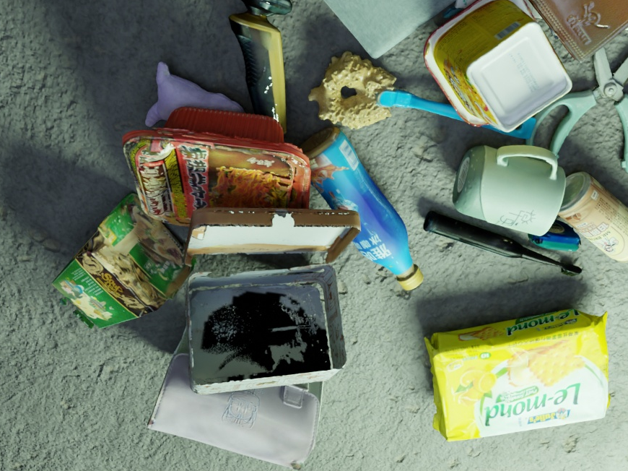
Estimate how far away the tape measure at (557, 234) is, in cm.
79.5
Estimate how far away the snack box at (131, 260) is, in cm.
78.0
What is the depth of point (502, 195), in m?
0.698
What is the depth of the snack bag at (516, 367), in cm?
87.7
